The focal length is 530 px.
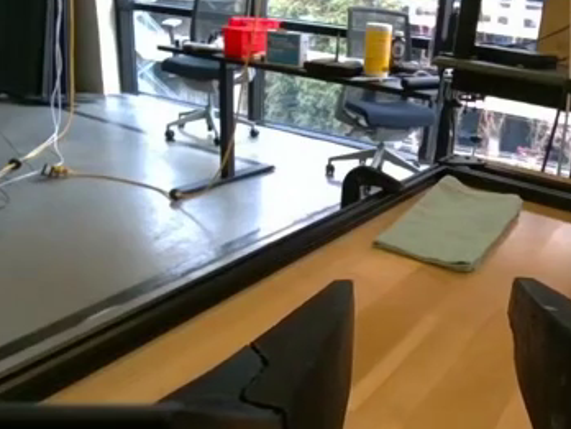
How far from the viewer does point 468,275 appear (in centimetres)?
50.0

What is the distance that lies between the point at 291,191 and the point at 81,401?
9.486ft

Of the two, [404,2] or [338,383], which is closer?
[338,383]

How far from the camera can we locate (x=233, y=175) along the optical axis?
3.405m

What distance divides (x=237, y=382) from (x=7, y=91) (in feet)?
16.994

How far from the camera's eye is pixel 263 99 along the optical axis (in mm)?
4189

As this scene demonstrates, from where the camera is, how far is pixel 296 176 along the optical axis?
3480 millimetres

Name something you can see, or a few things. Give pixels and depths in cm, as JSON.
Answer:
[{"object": "flat teal-grey slab", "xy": [453, 222], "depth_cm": 60.8}]

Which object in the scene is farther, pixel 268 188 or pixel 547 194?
pixel 268 188

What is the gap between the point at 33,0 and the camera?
4402mm

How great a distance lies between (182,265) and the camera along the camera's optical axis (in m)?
2.382

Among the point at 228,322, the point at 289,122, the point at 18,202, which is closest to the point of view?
the point at 228,322

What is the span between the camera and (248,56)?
8.453 ft

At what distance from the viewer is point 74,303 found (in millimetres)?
2089

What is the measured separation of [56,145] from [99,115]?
831mm

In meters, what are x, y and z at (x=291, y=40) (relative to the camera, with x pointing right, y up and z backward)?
(0.034, 0.784, -2.424)

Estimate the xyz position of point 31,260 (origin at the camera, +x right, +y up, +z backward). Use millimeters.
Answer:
(-1018, -188, -2394)

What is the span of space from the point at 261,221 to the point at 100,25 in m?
2.949
